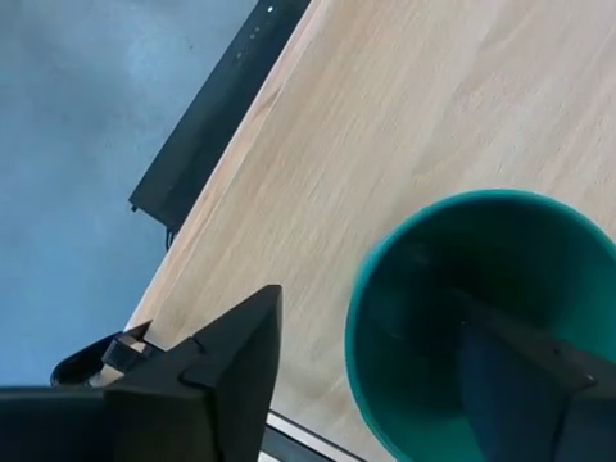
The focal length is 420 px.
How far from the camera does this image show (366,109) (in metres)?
0.203

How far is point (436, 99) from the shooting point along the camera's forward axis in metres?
0.202

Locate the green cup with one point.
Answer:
[573,276]

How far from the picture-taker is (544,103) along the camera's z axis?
0.200 m

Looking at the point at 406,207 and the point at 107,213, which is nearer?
the point at 406,207

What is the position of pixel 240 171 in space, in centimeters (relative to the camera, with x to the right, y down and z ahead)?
(-3.3, -2.9, 20.5)

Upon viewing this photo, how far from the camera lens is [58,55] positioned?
118.4cm

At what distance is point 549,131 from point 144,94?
1174 millimetres

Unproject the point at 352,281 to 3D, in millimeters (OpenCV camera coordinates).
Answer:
(22, 25, 205)

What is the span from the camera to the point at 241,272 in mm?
207

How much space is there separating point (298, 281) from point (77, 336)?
46.72 inches

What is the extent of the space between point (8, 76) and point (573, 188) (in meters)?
1.438

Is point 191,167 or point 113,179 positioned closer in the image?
point 191,167

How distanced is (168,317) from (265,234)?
0.063 m

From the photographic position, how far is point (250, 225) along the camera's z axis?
0.206m

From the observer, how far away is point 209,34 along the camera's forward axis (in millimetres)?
1165

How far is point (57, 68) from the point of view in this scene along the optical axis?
1.184m

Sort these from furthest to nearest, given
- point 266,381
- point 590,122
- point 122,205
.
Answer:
1. point 122,205
2. point 590,122
3. point 266,381
